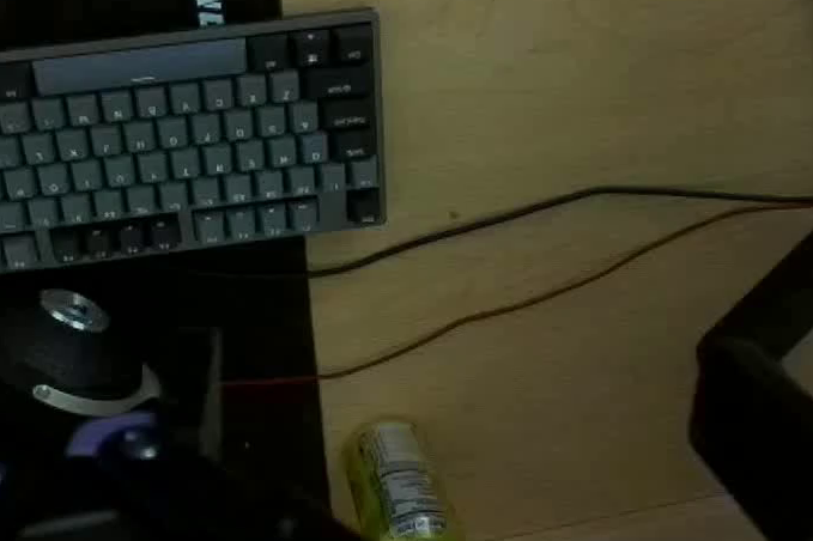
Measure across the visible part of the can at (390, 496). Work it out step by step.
Actual span: about 6.1 cm
Edge pixels: (357, 510), (438, 477)
Span in pixels = sqrt((438 - 357)^2 + (510 - 477)^2) = 87 px
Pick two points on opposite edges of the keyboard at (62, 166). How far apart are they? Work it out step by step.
Actual span: about 12.7 cm
Edge pixels: (49, 47), (74, 264)
Span in pixels = sqrt((74 - 49)^2 + (264 - 47)^2) = 218 px
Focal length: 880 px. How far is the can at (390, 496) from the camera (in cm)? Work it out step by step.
Depth = focal length * actual span / span in pixels = 880 * 6.1 / 87 = 61.7 cm
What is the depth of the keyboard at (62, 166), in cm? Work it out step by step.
Depth = focal length * actual span / span in pixels = 880 * 12.7 / 218 = 51.3 cm
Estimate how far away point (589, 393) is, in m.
0.68
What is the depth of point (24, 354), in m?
0.49
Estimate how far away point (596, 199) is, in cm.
59.4
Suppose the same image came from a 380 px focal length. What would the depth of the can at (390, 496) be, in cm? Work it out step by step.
Depth = focal length * actual span / span in pixels = 380 * 6.1 / 87 = 26.6 cm
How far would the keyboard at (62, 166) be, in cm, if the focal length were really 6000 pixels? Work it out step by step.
Depth = focal length * actual span / span in pixels = 6000 * 12.7 / 218 = 349.5 cm
